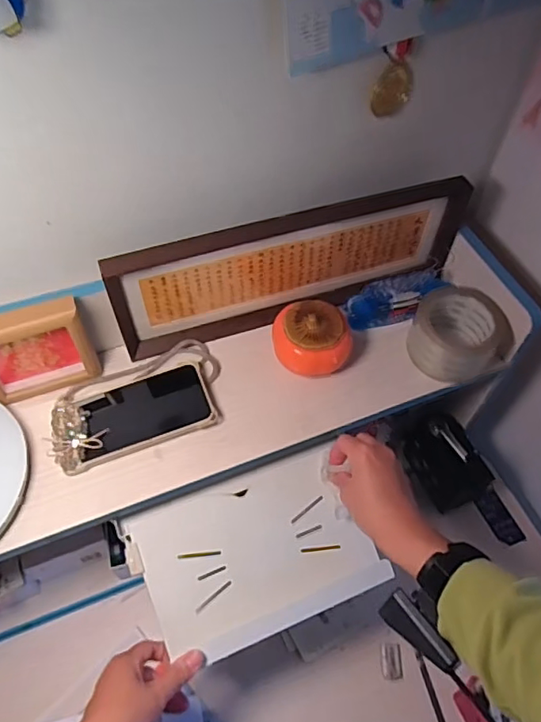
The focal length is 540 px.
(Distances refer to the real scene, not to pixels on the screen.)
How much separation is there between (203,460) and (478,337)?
35.4 cm

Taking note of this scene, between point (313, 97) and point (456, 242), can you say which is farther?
point (456, 242)

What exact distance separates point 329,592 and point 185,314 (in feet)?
1.116

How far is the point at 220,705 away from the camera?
0.643 metres

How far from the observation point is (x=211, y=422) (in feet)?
1.936

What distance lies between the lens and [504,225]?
2.263ft

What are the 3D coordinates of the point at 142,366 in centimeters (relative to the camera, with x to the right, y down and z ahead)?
(-14.9, 0.6, 63.2)

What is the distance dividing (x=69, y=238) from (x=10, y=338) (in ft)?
0.378

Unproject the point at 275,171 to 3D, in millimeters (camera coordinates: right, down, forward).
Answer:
(5, -215, 612)

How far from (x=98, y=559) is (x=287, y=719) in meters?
0.302

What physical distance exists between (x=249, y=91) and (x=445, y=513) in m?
0.606

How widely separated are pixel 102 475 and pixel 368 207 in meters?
0.402

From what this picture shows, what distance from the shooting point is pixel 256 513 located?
0.576m

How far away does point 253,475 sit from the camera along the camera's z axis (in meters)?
0.582

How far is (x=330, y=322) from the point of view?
601 millimetres

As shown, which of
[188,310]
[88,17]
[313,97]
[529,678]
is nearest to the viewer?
[529,678]

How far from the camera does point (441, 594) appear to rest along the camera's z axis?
16.80 inches

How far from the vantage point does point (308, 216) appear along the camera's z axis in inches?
23.34

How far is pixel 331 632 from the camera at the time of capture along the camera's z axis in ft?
2.250

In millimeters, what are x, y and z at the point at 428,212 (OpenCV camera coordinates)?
(188, -177, 640)

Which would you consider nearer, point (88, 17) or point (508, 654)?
point (508, 654)

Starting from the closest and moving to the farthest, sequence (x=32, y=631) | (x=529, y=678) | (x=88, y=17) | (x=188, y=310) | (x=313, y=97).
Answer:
(x=529, y=678) < (x=88, y=17) < (x=313, y=97) < (x=188, y=310) < (x=32, y=631)

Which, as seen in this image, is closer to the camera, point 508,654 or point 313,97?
point 508,654
